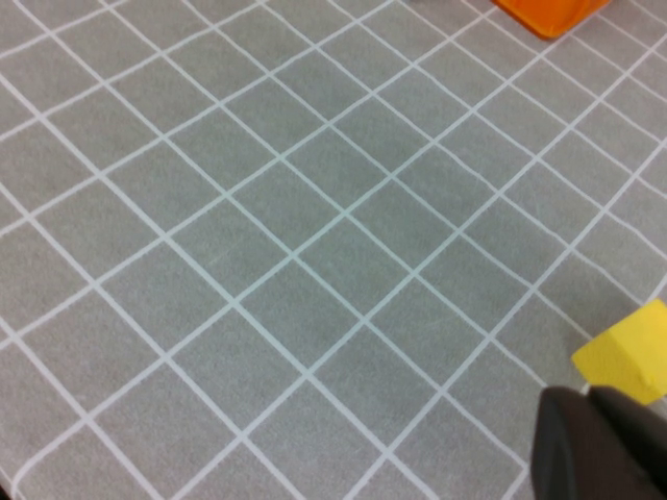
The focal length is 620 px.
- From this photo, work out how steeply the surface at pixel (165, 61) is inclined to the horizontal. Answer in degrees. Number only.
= 0
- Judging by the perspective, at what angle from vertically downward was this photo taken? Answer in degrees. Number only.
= 34
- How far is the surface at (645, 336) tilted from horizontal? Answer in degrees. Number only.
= 1
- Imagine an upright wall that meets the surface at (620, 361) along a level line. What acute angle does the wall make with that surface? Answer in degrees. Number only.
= 1
